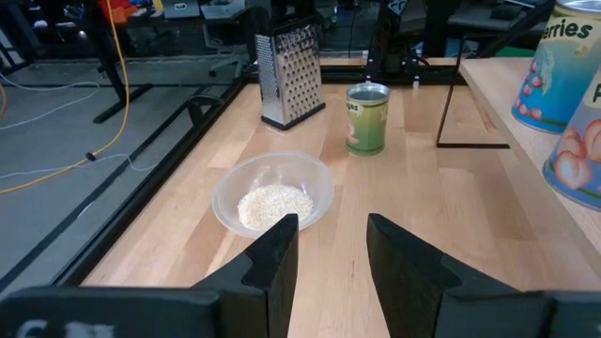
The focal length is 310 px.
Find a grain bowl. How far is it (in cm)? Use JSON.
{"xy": [274, 195], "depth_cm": 43.3}
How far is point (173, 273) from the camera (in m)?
0.360
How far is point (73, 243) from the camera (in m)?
1.560
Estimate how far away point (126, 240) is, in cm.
40.5
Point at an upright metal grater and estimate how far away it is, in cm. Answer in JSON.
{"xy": [289, 75], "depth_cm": 55.2}
